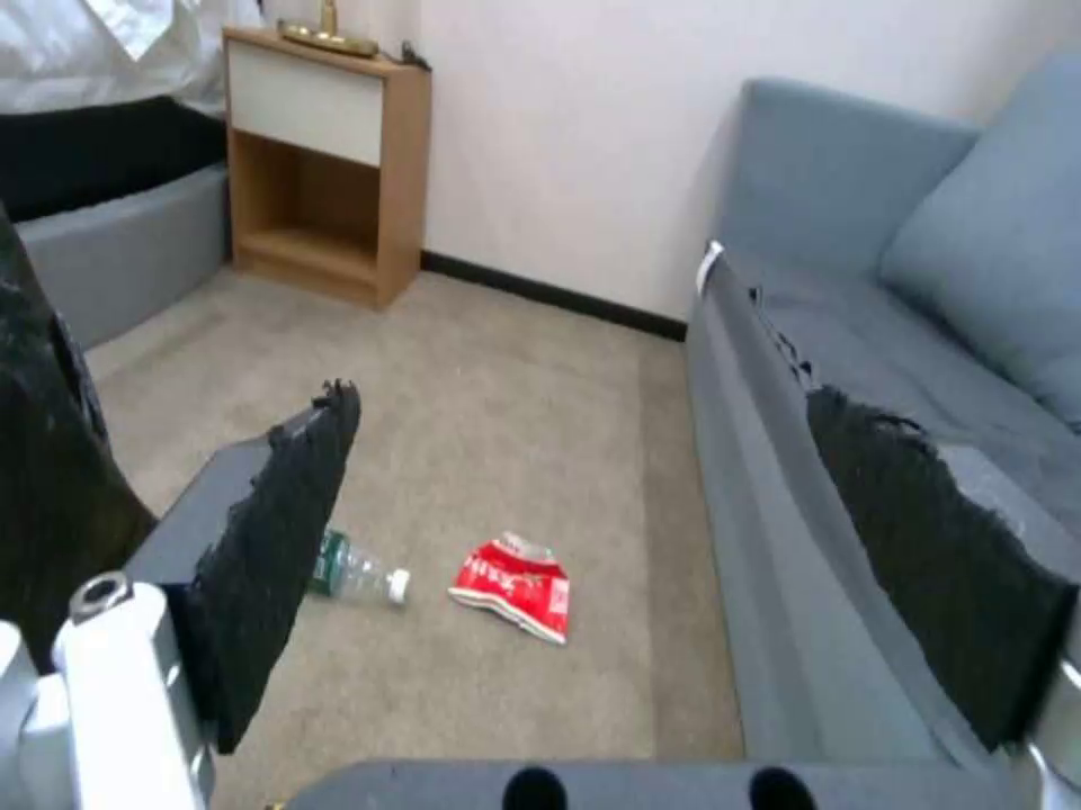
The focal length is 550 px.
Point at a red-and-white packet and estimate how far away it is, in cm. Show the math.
Position in the image: (512, 577)
Edge pixels: (467, 559), (568, 603)
Apparent size = sqrt((568 - 467)^2 + (603 - 559)^2) = 110 px
Real size ≈ 15.5 cm
Distance = focal length * real size / apparent size = 550 * 15.5 / 110 = 77.5 cm
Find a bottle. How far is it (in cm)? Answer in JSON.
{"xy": [350, 575], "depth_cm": 73.4}
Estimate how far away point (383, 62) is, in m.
1.331
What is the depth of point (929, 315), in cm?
110.0
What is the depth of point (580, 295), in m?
1.662
